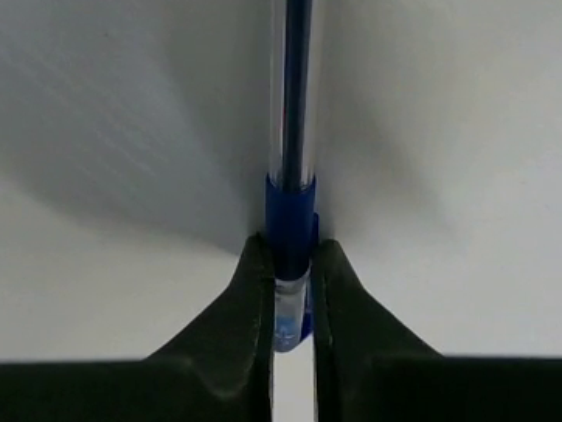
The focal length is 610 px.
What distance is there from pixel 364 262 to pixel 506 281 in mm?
41

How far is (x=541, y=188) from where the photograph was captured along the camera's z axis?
134mm

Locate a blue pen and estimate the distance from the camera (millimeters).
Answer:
[294, 13], 95 millimeters

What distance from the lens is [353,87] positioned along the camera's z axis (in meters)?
0.111

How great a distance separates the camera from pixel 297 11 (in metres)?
0.095

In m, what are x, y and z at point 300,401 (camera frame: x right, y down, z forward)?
(0.007, 0.065, 0.215)

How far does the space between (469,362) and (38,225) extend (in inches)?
4.83

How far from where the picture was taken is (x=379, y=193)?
0.133 meters

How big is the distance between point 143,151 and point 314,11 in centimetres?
4.6

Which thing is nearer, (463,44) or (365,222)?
(463,44)

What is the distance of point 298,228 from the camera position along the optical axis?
0.430ft

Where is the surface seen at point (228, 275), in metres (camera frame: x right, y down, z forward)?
(-0.013, 0.016, 0.156)

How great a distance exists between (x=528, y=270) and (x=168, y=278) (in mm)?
93

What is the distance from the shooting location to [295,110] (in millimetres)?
110

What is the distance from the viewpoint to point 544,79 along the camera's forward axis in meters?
0.110

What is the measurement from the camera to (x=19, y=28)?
0.100 metres

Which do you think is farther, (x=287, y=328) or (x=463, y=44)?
(x=287, y=328)

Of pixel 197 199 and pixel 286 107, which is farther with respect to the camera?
pixel 197 199
